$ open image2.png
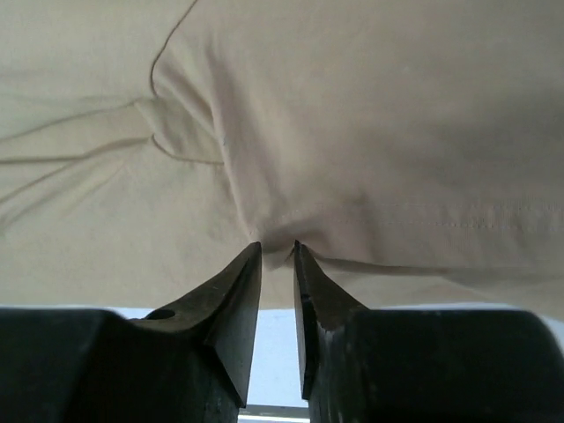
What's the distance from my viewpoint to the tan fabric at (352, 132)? The tan fabric at (352, 132) sits about 139 mm away.
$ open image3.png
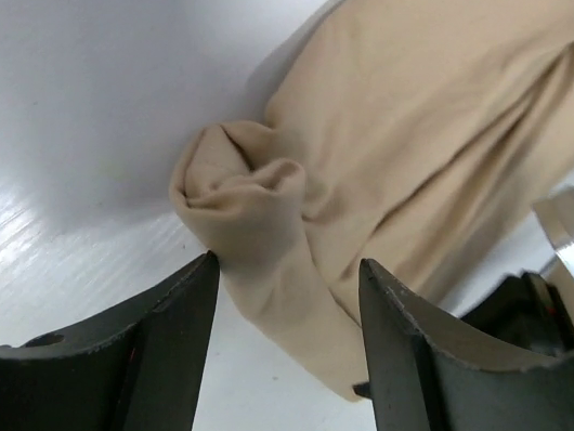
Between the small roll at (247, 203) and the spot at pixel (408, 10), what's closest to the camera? Going with the small roll at (247, 203).
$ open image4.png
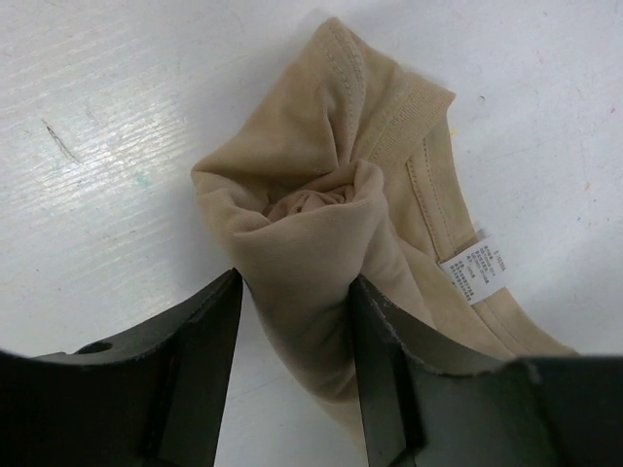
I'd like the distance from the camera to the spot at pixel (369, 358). I'd estimate 100 mm.
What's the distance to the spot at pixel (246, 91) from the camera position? Maybe 158 mm.
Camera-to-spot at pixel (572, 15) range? 183 mm from the camera.
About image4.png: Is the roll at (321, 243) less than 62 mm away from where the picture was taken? No
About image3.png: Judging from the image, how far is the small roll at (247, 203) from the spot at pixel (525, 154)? 205 mm or so.
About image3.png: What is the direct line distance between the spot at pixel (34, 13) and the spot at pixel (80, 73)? It's about 19 mm.
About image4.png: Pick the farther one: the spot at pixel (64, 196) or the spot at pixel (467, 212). My answer is the spot at pixel (467, 212).
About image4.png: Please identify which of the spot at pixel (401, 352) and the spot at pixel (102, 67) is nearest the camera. I'd say the spot at pixel (401, 352).
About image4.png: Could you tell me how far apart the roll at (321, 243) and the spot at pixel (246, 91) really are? Straight line: 75 mm.
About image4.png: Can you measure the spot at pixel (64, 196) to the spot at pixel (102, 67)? I get 52 mm.
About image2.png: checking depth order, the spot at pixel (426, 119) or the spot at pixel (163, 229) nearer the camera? The spot at pixel (426, 119) is the nearer one.
